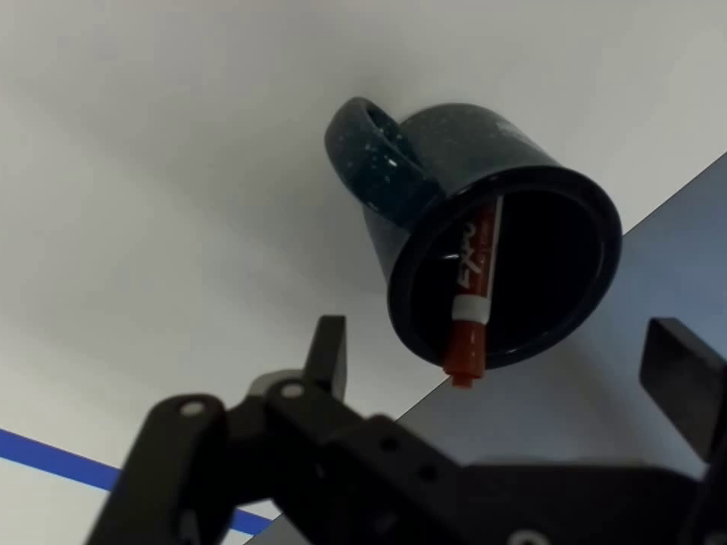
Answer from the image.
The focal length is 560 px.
Operator: Depth reading at the spot at (129, 440)?
Robot: 14.8 inches
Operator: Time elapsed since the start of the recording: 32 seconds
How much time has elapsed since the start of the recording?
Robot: The elapsed time since the start of the recording is 32 seconds.
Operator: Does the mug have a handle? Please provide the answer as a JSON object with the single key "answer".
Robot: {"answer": "yes"}
Operator: From the camera's point of view, is the cup at (460, 143) more than 13 inches away?
Robot: no
Operator: Next, the distance between the red Expo marker at (472, 265) and the cup at (460, 143).
Robot: 2.2 inches
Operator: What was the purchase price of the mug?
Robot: The price of the mug cannot be determined from the photo.
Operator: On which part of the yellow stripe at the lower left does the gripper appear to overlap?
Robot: The stripe is blue, not yellow.
